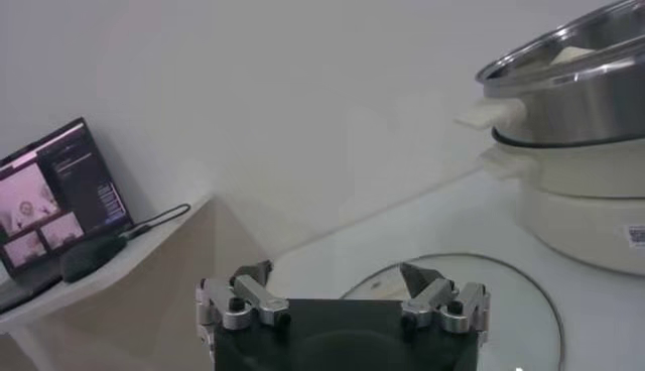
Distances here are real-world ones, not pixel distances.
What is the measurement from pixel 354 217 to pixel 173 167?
41.3 centimetres

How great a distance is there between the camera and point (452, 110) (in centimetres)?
64.5

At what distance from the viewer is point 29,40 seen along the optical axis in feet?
2.230

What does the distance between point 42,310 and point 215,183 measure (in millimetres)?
365

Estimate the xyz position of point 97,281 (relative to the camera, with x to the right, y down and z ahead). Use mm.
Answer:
(-299, 124, 432)

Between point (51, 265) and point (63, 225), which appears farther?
point (63, 225)

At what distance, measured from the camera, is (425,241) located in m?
0.533

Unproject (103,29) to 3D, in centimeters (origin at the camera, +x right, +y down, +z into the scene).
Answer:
(-44.6, -31.7, 66.1)

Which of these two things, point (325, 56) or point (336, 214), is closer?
point (325, 56)

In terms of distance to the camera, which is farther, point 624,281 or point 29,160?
point 29,160

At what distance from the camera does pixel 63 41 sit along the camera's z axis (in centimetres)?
67.5

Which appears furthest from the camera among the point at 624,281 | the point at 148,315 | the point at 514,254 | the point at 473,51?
the point at 148,315

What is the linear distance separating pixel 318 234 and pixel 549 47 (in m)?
0.527

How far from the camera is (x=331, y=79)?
0.649m

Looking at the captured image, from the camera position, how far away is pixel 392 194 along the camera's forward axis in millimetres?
704

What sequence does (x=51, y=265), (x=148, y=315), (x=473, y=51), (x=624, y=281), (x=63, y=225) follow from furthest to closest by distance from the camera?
(x=148, y=315) → (x=63, y=225) → (x=51, y=265) → (x=473, y=51) → (x=624, y=281)

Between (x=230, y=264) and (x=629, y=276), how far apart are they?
711 mm

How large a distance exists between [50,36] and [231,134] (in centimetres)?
41.6

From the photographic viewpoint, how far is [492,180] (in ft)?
1.992

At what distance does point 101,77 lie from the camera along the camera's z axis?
0.689 metres

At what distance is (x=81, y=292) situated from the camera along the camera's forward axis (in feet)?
1.423

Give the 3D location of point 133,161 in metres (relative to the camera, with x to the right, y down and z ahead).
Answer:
(-0.427, -0.056, 0.737)

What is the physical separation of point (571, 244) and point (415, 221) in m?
0.279
